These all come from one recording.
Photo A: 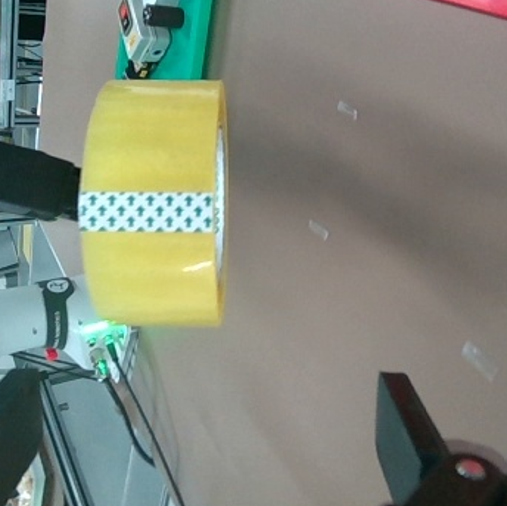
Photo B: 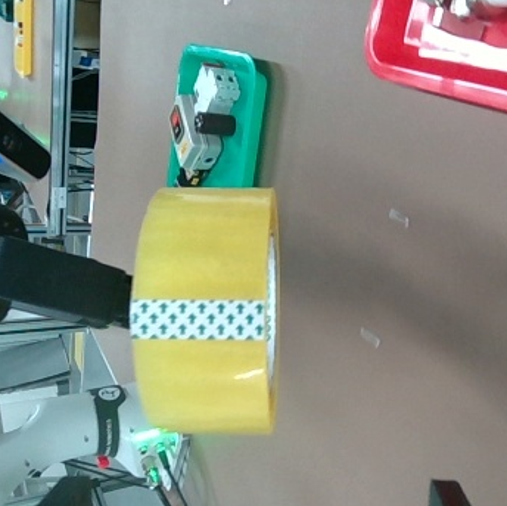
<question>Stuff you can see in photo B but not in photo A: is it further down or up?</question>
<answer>up</answer>
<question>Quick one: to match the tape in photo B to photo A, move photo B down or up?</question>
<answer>up</answer>
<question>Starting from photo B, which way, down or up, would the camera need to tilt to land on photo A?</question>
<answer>down</answer>
